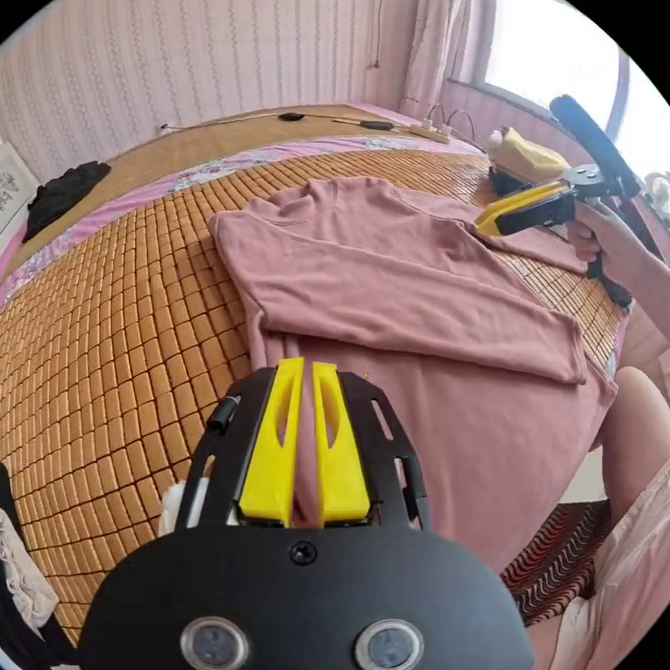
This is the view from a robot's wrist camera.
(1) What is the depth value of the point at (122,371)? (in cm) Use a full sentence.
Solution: The range from the camera to the point at (122,371) is 21.0 cm.
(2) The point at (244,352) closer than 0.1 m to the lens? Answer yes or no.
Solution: No.
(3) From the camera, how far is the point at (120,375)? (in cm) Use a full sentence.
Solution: From the lens, the point at (120,375) is about 20.6 cm away.
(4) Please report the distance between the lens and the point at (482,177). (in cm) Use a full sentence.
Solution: The point at (482,177) has a depth from the camera of 62.7 cm.
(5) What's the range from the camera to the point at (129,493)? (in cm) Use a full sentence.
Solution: Measured from the camera, the point at (129,493) is 14.4 cm away.
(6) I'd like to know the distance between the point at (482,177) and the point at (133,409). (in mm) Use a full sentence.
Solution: The estimated distance from the point at (133,409) to the point at (482,177) is 998 mm.
